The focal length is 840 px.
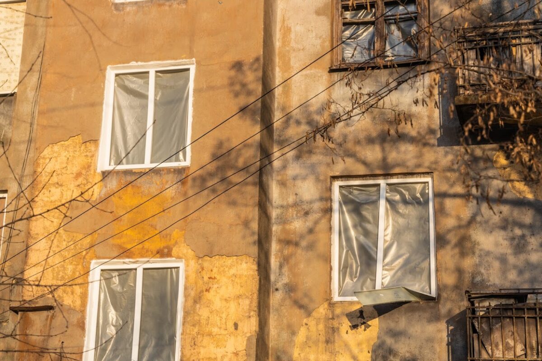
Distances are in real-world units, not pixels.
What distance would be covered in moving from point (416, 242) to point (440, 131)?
1.53 metres

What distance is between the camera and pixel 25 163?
11891mm

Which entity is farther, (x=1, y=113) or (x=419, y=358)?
(x=1, y=113)

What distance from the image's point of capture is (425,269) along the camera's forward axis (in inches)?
418

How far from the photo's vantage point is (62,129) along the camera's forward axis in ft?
38.2

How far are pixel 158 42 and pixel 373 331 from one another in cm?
493

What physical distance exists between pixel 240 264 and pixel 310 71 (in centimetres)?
310

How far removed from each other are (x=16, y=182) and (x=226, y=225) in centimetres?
328

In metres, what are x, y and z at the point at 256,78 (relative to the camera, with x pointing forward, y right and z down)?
(11.19, -0.19, -1.36)

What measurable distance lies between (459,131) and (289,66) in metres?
2.58

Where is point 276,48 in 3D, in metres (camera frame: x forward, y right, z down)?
(12.09, 0.07, -1.91)

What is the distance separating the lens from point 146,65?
11711 millimetres

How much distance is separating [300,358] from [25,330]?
3.58 meters

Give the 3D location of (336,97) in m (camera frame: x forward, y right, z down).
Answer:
(11.65, 0.91, -1.15)

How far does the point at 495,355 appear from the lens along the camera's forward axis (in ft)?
31.5

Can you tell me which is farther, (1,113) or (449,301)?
(1,113)

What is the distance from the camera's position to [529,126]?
10672mm

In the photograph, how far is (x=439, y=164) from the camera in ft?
35.9

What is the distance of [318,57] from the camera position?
11.9 metres

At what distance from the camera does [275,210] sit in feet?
37.1
